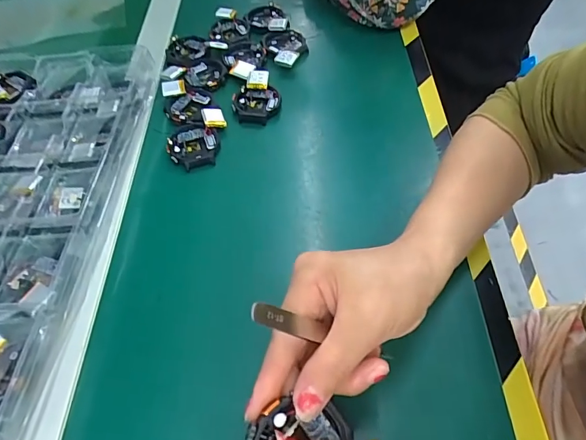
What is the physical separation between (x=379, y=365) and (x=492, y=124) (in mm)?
218

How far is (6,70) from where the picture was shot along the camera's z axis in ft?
1.450

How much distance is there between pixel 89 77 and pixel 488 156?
400 millimetres

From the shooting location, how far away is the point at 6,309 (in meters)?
0.299

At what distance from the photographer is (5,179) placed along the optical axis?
38.3 cm

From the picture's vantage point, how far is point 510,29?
2.008 ft

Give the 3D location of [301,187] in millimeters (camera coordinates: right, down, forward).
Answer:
(8, -29, 377)

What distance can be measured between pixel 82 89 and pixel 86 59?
43mm

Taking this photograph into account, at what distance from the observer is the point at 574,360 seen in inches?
14.87

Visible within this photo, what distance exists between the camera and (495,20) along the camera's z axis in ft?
1.915

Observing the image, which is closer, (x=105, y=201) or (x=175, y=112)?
(x=105, y=201)

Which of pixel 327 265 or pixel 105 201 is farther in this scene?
pixel 105 201

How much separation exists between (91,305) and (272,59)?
311 mm

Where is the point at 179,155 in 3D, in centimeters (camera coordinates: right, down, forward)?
(-10.8, -6.1, 39.6)

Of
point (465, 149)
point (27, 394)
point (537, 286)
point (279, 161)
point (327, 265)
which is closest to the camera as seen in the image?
point (327, 265)

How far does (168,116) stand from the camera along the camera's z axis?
427 millimetres

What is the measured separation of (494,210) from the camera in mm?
295

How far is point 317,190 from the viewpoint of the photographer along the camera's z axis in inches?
14.69

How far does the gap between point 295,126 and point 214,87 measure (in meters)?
0.102

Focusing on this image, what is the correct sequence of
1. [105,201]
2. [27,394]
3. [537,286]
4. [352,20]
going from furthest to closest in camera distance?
[537,286] → [352,20] → [105,201] → [27,394]

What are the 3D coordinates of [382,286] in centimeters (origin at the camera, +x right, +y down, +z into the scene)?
(4.6, 3.4, 21.3)

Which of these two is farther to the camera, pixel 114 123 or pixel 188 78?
pixel 188 78

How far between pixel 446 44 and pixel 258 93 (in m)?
0.300
